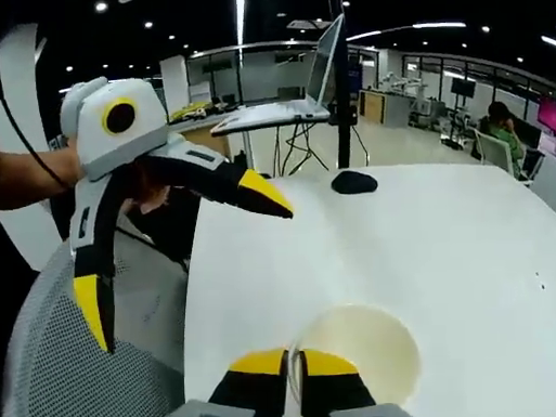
Question: Does the spot at pixel column 443, row 258 appear deeper in the image than the spot at pixel column 412, row 294?
Answer: yes

Question: Need the closer of the spot at pixel column 198, row 125 and the spot at pixel column 203, row 391 to the camera. Tell me briefly.
Answer: The spot at pixel column 203, row 391.

Question: what depth is the spot at pixel column 369, row 142 at
Tell me briefly.
Answer: Somewhere near 3.27 m.

Question: Depth estimate for the spot at pixel column 178, row 106, please. Tell me briefly.
Answer: 5.42 m from the camera.

Question: Looking at this photo, what's the depth of the spot at pixel column 181, row 94? Tell me briefly.
Answer: 5.31 m or so.

Question: Q: distance between the spot at pixel column 178, row 106 and the spot at pixel column 203, row 391? Tell me briefly.
Answer: 6.63 m

